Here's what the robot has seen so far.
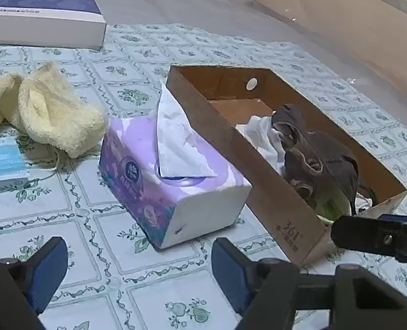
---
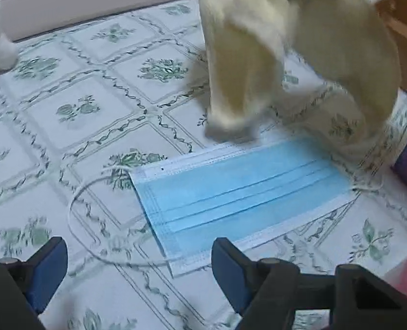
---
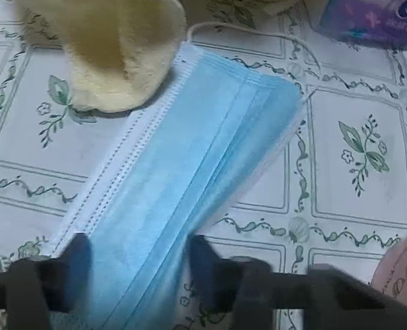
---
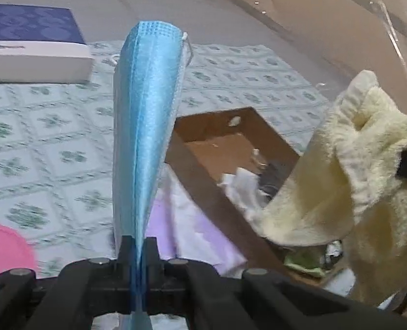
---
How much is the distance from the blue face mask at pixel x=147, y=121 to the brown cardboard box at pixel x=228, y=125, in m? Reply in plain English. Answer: About 0.545 meters apart.
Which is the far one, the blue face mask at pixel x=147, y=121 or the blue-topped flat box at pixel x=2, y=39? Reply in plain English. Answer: That's the blue-topped flat box.
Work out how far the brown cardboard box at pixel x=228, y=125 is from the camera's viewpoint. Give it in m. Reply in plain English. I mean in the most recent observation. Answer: I'd say 0.690 meters.
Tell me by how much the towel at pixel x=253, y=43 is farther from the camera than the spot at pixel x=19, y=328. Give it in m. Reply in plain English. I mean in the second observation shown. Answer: By about 0.196 meters.
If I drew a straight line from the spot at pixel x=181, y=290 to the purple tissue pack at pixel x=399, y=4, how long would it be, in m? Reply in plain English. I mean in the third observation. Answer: Roughly 0.237 meters.
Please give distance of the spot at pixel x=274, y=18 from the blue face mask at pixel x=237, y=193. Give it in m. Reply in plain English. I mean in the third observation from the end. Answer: I get 0.134 meters.
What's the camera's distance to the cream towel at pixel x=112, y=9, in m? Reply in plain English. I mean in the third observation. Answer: Roughly 0.163 meters from the viewpoint.
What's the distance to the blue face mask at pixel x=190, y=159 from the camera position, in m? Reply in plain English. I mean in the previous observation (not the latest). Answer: Somewhere near 0.176 meters.
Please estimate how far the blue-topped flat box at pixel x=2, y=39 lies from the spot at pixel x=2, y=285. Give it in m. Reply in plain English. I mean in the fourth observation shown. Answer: My estimate is 0.647 meters.
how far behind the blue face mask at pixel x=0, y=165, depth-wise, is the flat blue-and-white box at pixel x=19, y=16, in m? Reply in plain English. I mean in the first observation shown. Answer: Estimated 0.211 meters.
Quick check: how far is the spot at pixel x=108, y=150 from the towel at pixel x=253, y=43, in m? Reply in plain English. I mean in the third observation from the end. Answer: Looks like 0.141 meters.
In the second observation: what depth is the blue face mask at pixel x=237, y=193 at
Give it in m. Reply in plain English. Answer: That's 0.278 meters.
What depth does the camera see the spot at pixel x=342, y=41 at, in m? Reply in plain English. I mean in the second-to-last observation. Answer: It's about 0.229 meters away.
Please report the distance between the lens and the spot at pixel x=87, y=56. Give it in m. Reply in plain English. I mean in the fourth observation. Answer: The spot at pixel x=87, y=56 sits about 0.631 meters away.
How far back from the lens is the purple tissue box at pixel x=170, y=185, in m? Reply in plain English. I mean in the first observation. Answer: The depth is 0.310 meters.
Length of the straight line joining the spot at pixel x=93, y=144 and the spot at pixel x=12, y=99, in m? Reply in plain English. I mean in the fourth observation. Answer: About 0.172 meters, straight-line.
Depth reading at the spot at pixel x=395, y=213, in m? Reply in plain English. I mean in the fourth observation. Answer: 0.259 meters from the camera.
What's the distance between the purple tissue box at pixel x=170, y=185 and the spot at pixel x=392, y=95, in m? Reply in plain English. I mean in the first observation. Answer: Best guess: 1.135 meters.
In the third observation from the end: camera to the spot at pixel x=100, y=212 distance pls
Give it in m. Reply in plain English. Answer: That's 0.248 meters.
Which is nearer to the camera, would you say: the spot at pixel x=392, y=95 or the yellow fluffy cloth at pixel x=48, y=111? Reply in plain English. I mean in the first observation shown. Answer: Going with the yellow fluffy cloth at pixel x=48, y=111.
